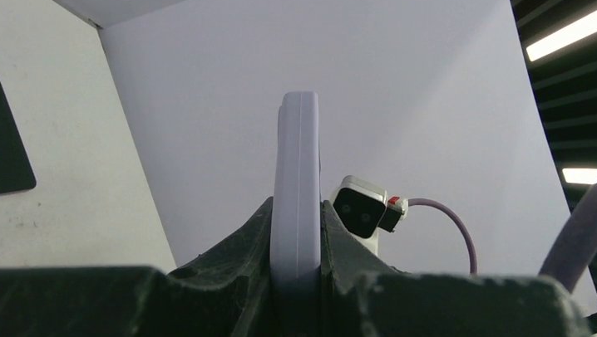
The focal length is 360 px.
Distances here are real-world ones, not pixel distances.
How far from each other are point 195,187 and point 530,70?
2.486 metres

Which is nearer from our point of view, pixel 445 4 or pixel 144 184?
pixel 144 184

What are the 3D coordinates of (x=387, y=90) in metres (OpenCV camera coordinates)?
(0.210, -0.182, 0.830)

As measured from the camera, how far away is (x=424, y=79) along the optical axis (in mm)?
832

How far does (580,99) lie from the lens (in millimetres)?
2070

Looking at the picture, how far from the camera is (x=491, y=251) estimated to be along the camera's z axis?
82.6cm

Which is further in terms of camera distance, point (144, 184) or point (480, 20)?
point (480, 20)

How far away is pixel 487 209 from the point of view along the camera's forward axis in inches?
32.63

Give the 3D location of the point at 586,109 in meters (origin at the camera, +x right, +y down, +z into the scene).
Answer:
(1.736, -0.353, 2.067)

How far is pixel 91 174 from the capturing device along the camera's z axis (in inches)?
22.97

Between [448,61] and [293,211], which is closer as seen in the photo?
[293,211]

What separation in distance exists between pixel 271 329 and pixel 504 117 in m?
0.912

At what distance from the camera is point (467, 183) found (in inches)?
32.66

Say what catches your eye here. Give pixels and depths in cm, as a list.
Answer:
- dark slatted ceiling [594,85]: 195.2 cm

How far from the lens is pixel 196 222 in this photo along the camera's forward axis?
0.815m

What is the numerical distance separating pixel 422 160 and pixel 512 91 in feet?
0.919

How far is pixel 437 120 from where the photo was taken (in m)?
0.832

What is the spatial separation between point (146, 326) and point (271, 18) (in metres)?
0.873
